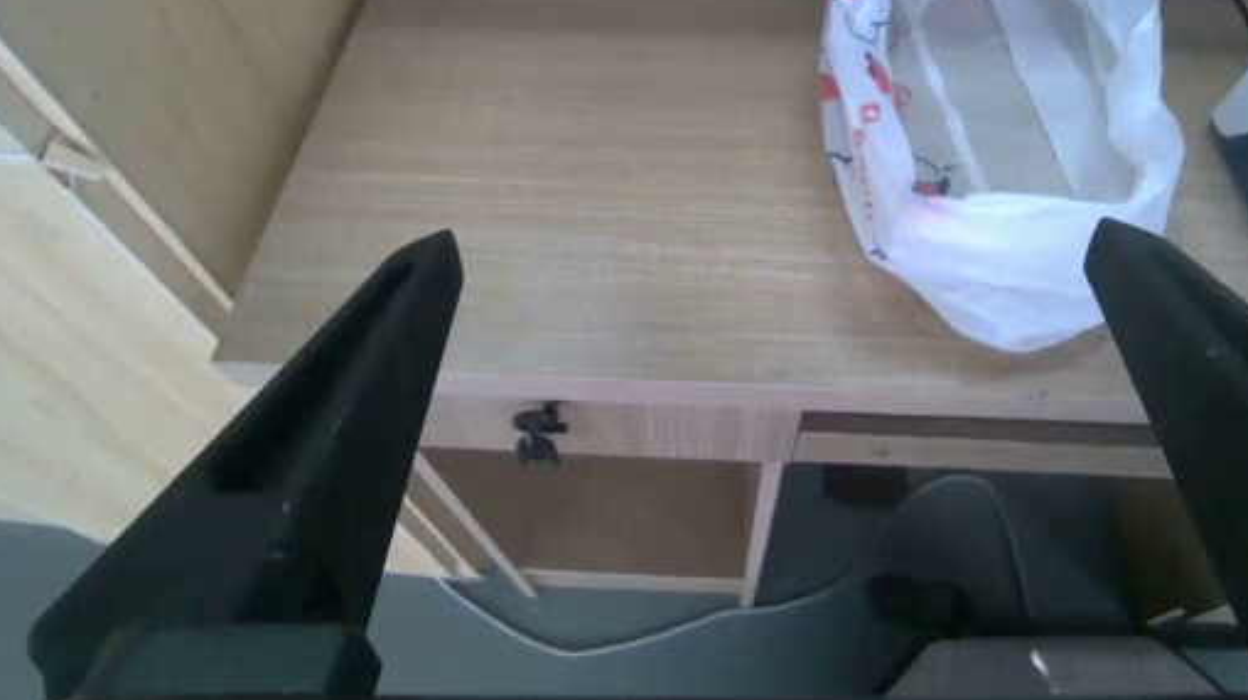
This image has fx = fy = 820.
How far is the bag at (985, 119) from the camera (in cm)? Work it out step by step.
Actual span ≈ 20.8 cm
Endpoints: (829, 146), (1159, 90)
Span in the image = sqrt((1159 - 829)^2 + (146 - 90)^2) = 335 px
Depth = focal length * actual span / span in the image = 820 * 20.8 / 335 = 50.9 cm
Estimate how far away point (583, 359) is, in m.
0.43
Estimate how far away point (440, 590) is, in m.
1.06
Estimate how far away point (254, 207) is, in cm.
50.5
